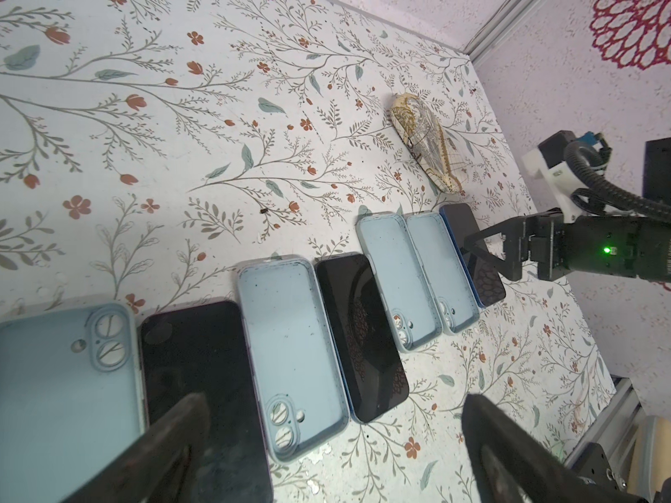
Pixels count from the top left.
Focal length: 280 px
[INFO] the surface at (258,226) z distance from camera: 27.1 centimetres.
[INFO] the surface at (58,66) camera range: 23.5 centimetres.
[INFO] camera proximity the surface at (227,475) vs the surface at (435,164): The surface at (227,475).
[INFO] estimated depth of the surface at (117,282): 20.8 centimetres.
